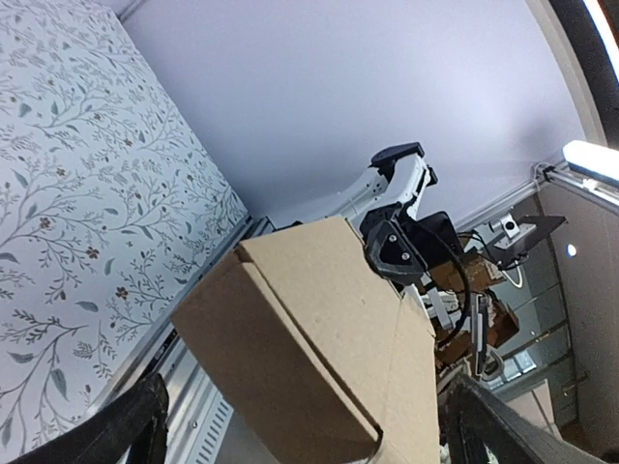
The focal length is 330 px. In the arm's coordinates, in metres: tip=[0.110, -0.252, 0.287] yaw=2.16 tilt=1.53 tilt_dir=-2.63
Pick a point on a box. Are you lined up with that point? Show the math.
Box: at (312, 345)
Spot straight below the gripper: (27, 443)
Error right in the picture ≈ 0.001 m
Error up in the picture ≈ 0.022 m
Picture right, in the arm's axes = (cos(yaw), sin(yaw)) = (cos(2.16), sin(2.16)) = (-0.556, 0.831)
Picture up, in the arm's axes = (-sin(yaw), cos(yaw)) = (-0.831, -0.556)
Move = error right × picture right + error up × picture up = 0.001 × (-0.556, 0.831) + 0.022 × (-0.831, -0.556) = (-0.019, -0.011) m
Goal = tip + move = (0.110, -0.252) + (-0.019, -0.011) = (0.091, -0.263) m
Length of the move = √((-0.019)² + (-0.011)²) = 0.022 m
Lined up (within 0.02 m)? 0.022 ≥ 0.02, so no
